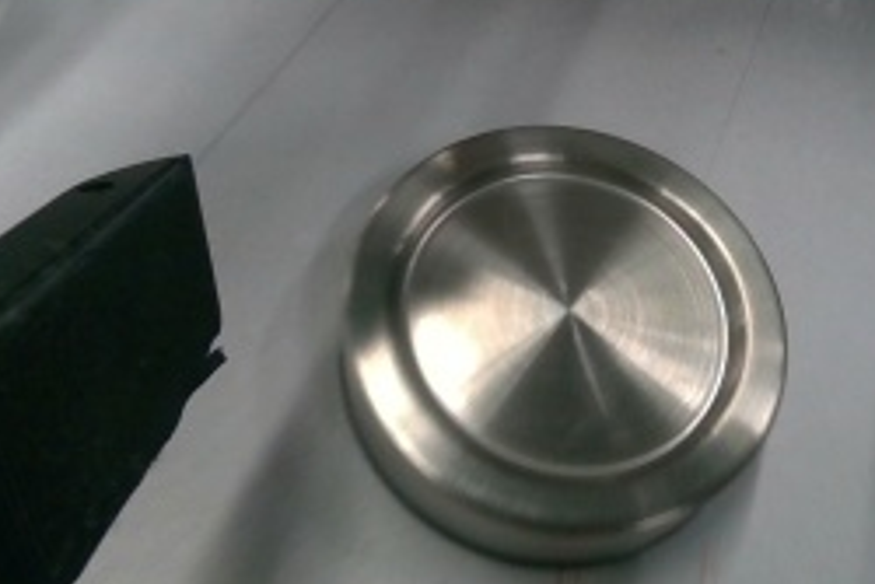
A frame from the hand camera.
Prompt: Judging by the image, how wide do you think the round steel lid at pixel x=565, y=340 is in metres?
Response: about 0.068 meters

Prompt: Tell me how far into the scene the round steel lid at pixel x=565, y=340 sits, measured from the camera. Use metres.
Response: about 0.118 meters

